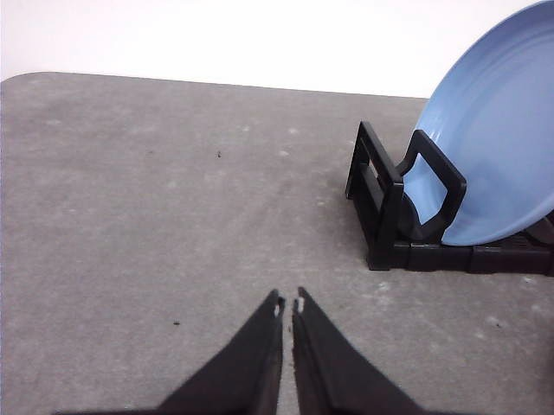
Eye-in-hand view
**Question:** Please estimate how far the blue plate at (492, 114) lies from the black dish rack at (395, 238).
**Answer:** Approximately 15.0cm

